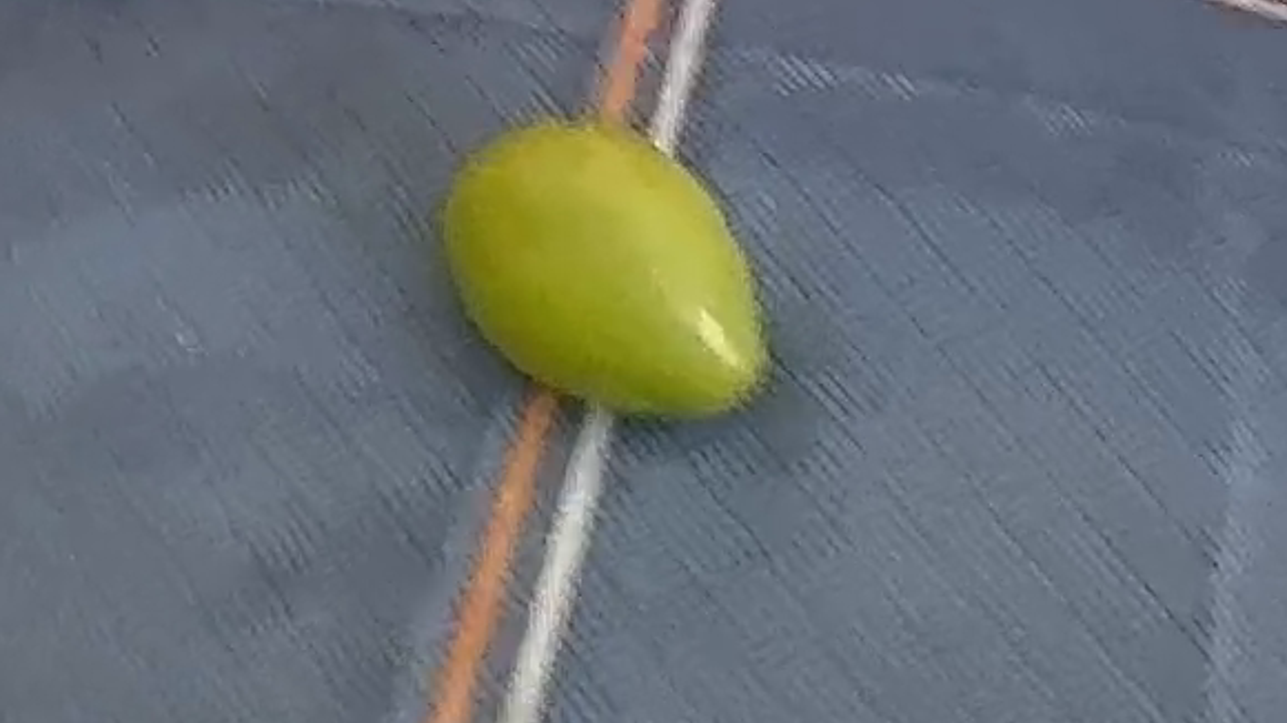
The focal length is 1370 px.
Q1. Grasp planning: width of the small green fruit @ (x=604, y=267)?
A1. 4.1 centimetres

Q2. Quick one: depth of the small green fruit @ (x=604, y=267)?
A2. 19.3 centimetres

